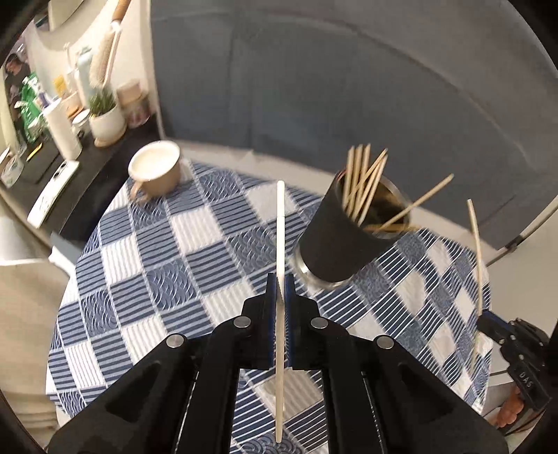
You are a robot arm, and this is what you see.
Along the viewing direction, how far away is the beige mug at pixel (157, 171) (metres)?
Approx. 0.318 m
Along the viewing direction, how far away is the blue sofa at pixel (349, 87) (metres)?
Approx. 0.290 m
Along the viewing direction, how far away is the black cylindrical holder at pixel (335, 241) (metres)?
Approx. 0.243 m
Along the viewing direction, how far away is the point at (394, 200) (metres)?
Approx. 0.250 m
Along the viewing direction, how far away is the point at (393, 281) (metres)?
Approx. 0.358 m
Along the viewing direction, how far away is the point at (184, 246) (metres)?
Approx. 0.326 m
